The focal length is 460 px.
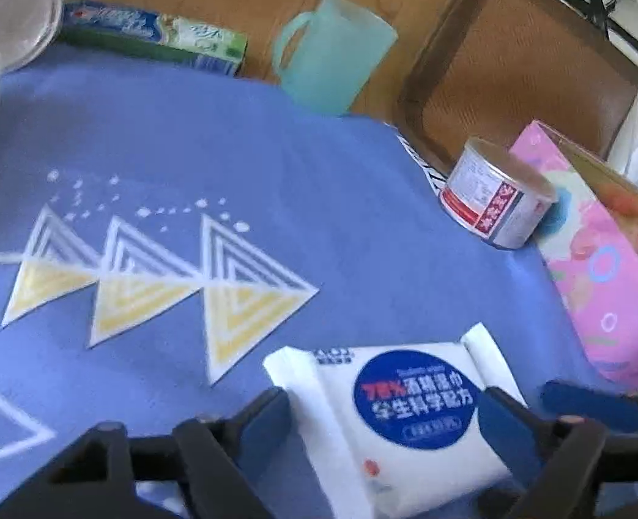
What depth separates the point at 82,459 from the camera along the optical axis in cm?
8.2

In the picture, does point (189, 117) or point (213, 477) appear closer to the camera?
point (213, 477)

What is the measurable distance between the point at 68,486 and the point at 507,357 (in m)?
0.23

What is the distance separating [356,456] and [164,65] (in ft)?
1.22

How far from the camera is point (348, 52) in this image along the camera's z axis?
389 mm

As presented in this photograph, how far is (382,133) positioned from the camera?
1.421 ft

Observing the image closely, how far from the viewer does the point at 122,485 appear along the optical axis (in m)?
0.07

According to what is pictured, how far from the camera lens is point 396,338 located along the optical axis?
0.702 ft

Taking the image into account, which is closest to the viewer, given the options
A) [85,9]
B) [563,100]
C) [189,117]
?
[189,117]

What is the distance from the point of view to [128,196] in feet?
0.72

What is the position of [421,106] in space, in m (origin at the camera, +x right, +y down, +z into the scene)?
(0.117, -0.185, 0.513)

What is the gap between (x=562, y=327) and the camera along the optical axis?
10.95 inches

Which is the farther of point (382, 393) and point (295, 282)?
point (295, 282)

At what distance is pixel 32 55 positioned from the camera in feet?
0.94

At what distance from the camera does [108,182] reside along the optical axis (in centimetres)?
22.1

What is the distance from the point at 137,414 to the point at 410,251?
19.1cm

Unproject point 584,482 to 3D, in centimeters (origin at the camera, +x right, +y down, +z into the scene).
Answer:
(4.4, 3.8, 6.1)

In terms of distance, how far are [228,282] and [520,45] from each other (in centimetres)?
47.9

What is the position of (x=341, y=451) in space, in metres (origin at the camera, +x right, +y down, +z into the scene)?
(0.006, 0.062, 0.138)

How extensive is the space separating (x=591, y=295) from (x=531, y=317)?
0.187ft

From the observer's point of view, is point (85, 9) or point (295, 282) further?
point (85, 9)

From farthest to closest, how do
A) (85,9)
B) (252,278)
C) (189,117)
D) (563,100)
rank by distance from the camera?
(563,100) > (85,9) > (189,117) > (252,278)

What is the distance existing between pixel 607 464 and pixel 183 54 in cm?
43.3
